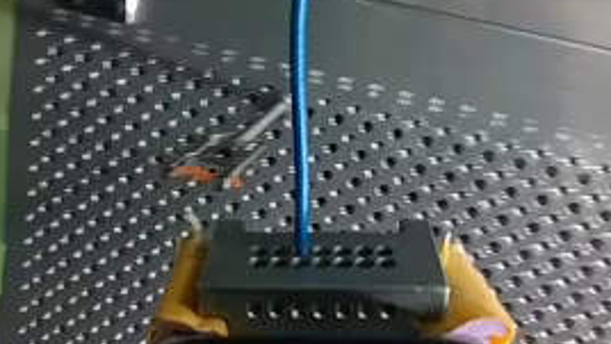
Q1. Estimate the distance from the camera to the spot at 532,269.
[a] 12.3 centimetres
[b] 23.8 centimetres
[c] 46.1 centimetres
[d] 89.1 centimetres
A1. c

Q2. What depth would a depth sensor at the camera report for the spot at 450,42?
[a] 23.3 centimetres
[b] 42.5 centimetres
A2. b

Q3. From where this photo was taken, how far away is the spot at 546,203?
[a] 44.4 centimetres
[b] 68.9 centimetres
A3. a

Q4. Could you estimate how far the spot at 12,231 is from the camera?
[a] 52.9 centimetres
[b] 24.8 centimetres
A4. a

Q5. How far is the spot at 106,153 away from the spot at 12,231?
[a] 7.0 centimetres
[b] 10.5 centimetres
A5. b

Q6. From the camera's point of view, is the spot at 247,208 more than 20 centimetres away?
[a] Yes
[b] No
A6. a

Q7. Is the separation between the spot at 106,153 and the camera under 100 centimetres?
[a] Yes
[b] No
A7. a

